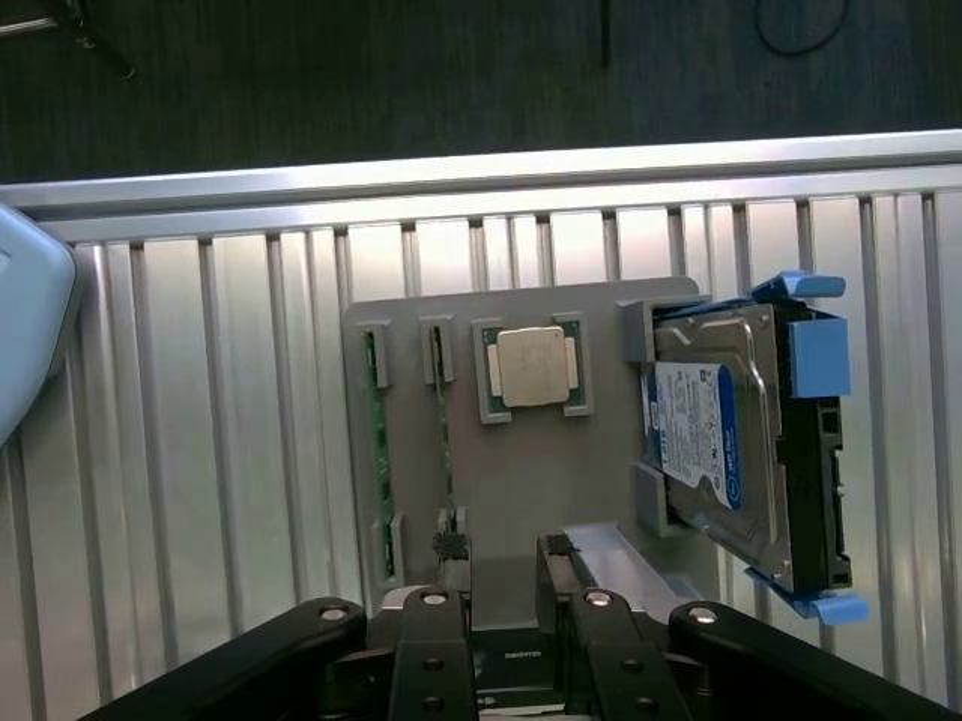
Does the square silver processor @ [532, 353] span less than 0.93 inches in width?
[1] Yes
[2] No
2
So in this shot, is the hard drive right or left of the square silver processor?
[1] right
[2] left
1
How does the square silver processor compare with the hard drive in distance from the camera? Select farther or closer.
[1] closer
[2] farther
2
